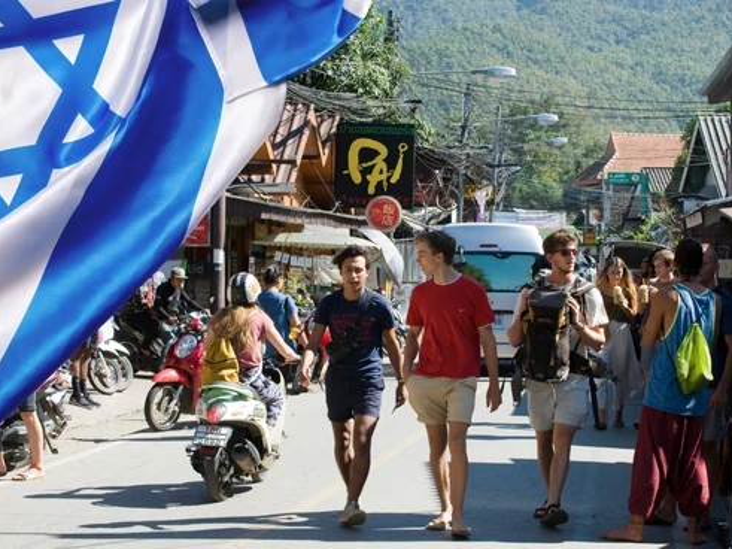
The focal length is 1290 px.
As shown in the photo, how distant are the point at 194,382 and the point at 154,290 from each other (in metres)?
7.07

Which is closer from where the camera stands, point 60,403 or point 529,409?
point 529,409

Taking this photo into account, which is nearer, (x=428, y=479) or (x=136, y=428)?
(x=428, y=479)

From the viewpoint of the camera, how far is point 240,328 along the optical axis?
1047 cm

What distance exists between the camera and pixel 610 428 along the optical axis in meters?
14.7

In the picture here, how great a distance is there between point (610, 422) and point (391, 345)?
690cm

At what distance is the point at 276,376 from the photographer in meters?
11.5

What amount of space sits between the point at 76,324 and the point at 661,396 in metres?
6.17

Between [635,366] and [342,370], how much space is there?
21.2ft

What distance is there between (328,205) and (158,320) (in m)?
17.0

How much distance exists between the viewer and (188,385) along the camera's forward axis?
14.4 meters

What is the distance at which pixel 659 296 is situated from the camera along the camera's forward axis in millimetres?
8322

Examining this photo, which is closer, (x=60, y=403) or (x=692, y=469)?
(x=692, y=469)

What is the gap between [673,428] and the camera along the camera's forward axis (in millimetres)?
8235

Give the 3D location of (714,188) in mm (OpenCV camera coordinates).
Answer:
(12507, -3074, 45922)

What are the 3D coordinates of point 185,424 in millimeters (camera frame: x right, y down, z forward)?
(-2104, 1748, 15096)

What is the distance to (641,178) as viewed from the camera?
7661cm

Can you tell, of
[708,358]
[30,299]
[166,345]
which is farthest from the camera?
[166,345]

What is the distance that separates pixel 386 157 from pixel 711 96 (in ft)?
26.4

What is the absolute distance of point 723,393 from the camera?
844cm

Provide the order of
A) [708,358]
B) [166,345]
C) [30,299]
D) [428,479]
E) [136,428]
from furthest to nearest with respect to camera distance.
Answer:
[166,345] > [136,428] > [428,479] > [708,358] > [30,299]

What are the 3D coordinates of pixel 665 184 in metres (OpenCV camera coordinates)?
(18.38, -5.53, 78.63)

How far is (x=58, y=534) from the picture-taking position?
8561 mm
